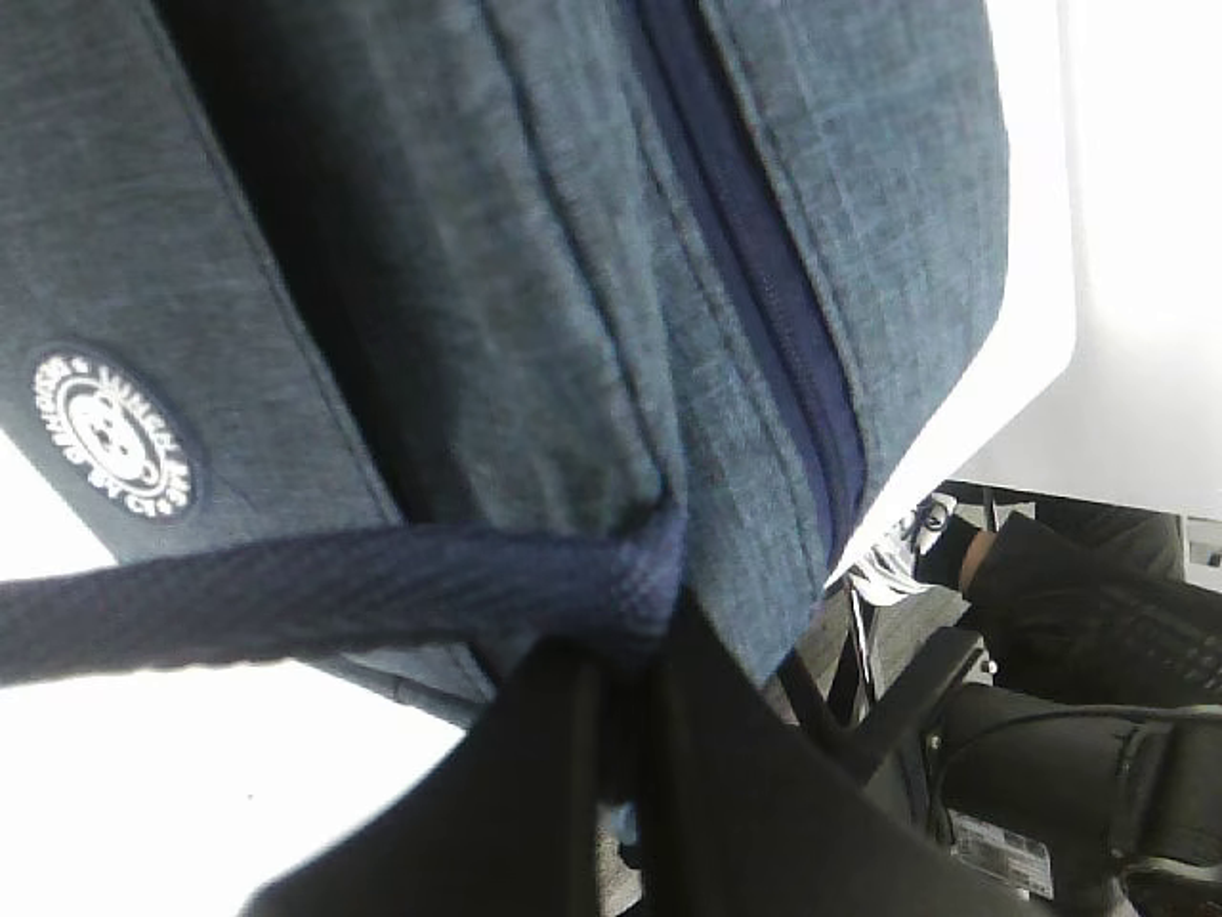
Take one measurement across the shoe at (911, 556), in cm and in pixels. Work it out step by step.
Actual size: about 14.7 cm
Endpoints: (868, 600), (950, 518)
Size in pixels = sqrt((950 - 868)^2 + (600 - 518)^2) = 116 px
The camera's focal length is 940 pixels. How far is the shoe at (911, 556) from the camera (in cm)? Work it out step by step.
Depth = focal length * actual size / size in pixels = 940 * 14.7 / 116 = 119.1 cm
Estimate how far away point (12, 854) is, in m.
0.221
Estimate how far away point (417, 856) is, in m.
0.062
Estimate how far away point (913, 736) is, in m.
0.482
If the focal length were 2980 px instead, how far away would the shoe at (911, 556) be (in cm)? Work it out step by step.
Depth = focal length * actual size / size in pixels = 2980 * 14.7 / 116 = 377.6 cm
